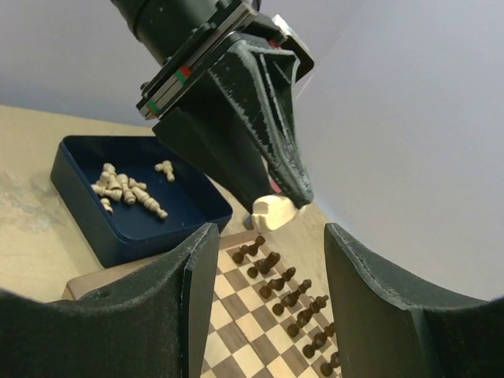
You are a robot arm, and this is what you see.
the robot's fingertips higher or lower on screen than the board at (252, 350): Higher
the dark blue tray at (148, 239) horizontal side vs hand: Left
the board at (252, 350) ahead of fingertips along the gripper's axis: 0.022 m
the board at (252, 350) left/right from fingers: Left 0.023 m
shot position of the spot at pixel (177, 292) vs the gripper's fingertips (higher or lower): Lower
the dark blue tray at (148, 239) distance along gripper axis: 0.119 m
